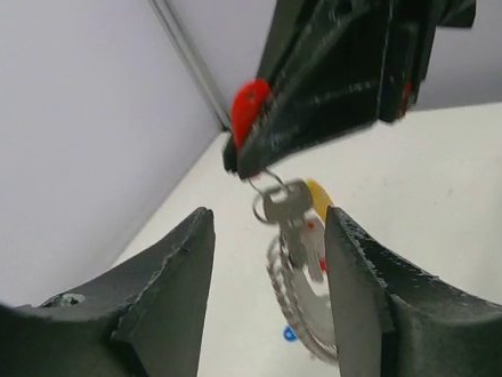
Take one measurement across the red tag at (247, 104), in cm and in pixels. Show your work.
True size ≈ 2.7 cm
Endpoints: (232, 137), (259, 79)
Size in the image = √((259 − 232)² + (137 − 79)²) = 64 px
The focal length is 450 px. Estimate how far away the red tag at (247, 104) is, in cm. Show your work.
Depth = focal length × true size ÷ size in the image = 450 × 2.7 ÷ 64 = 19.0 cm
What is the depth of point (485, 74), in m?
0.730
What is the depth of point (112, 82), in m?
0.824
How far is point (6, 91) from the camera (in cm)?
67.1
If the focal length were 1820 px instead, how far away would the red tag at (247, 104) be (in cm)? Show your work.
Depth = focal length × true size ÷ size in the image = 1820 × 2.7 ÷ 64 = 76.8 cm
